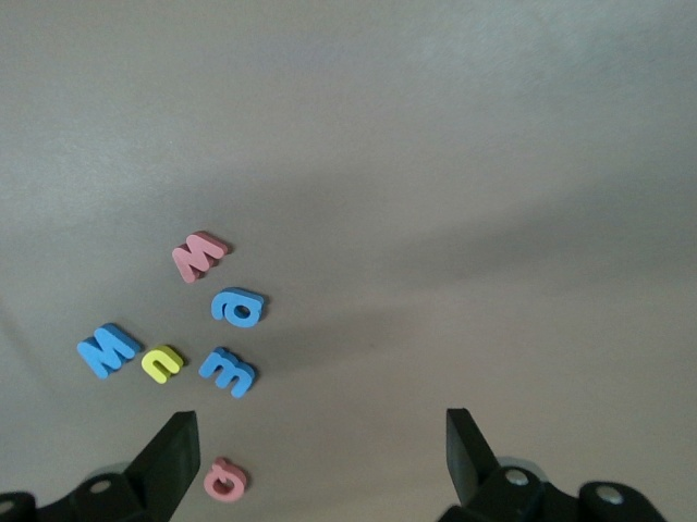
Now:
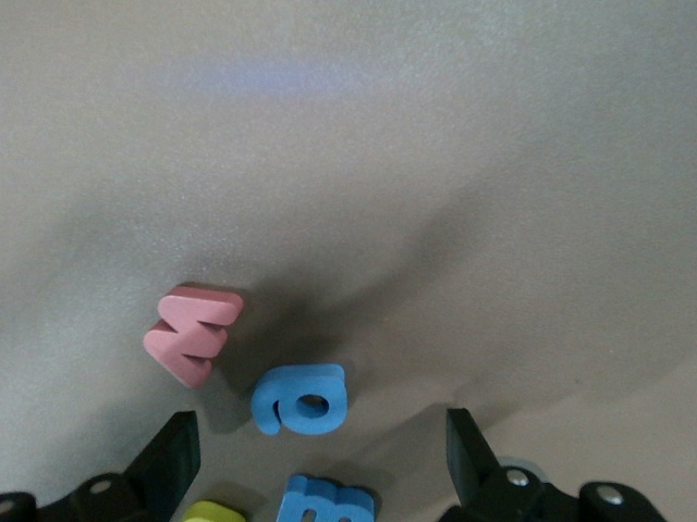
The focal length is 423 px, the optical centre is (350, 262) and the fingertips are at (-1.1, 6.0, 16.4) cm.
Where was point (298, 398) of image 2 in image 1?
[236, 306]
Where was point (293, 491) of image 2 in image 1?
[216, 352]
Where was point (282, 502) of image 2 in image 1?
[208, 357]
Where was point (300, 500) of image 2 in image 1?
[217, 359]
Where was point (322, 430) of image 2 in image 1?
[243, 325]
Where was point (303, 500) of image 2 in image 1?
[219, 359]
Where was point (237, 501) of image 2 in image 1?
[183, 351]
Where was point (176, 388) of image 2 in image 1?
[179, 280]
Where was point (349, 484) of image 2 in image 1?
[245, 361]
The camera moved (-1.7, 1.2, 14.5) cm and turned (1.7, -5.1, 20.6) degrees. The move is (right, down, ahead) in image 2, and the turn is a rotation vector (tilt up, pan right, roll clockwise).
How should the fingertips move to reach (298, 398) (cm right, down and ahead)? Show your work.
Match in image 1: (236, 306)
Lens distortion: small
Without the rotation = (236, 306) rotated by (-1.7, 5.1, -20.6) degrees = (299, 348)
Disparity in y = 348 − 398 = -50 px
Pixels from centre = 348 − 262 = 86 px
Depth = (focal length × move down − pixels from centre × move ahead) ÷ disparity = (423 × 1.2 − 86 × 14.5) ÷ (-50) = (507.6 − 1247) ÷ (-50) = -739.4 ÷ (-50) = 14.8 cm
Right of the camera = (x − centre x) × depth ÷ focal length = (298 − 350) × 14.8 ÷ 423 = -1.8 cm
Down from the camera = (y − centre y) × depth ÷ focal length = (398 − 262) × 14.8 ÷ 423 = 4.8 cm
From the fingertips = (right, down, depth) − fingertips = (-1.8, 4.8, 14.8) − (-1.1, 6.0, 16.4) = (-0.7, -1.2, -1.6) cm
Between the fingers? maybe
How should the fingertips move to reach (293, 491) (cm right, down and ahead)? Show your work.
Match in image 1: (216, 352)
Lens distortion: small
Without the rotation = (216, 352) rotated by (-1.7, 5.1, -20.6) degrees = (296, 397)
Disparity in y = 397 − 491 = -94 px
Pixels from centre = 397 − 262 = 135 px
Depth = (focal length × move down − pixels from centre × move ahead) ÷ disparity = (423 × 1.2 − 135 × 14.5) ÷ (-94) = (507.6 − 1957.5) ÷ (-94) = -1449.9 ÷ (-94) = 15.4 cm
Right of the camera = (x − centre x) × depth ÷ focal length = (293 − 350) × 15.4 ÷ 423 = -2.1 cm
Down from the camera = (y − centre y) × depth ÷ focal length = (491 − 262) × 15.4 ÷ 423 = 8.3 cm
From the fingertips = (right, down, depth) − fingertips = (-2.1, 8.3, 15.4) − (-1.1, 6.0, 16.4) = (-1.0, 2.3, -1.0) cm
Between the fingers? no
